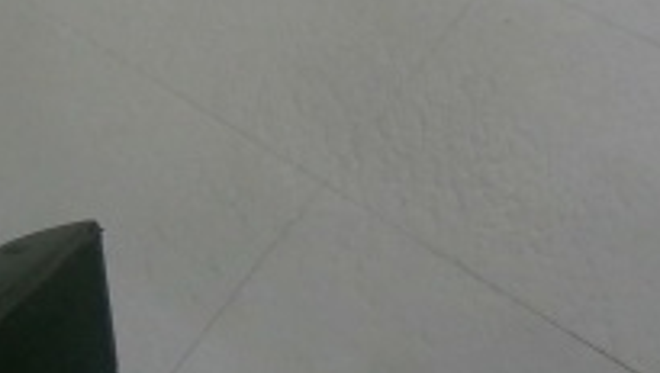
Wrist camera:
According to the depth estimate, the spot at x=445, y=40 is 21.6 centimeters from the camera.
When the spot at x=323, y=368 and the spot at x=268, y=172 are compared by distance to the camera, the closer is the spot at x=323, y=368.
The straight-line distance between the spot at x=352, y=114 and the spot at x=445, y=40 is 3.9 centimeters.
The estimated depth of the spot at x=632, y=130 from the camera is 19.4 centimeters.
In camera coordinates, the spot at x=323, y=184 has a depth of 19.7 centimeters.
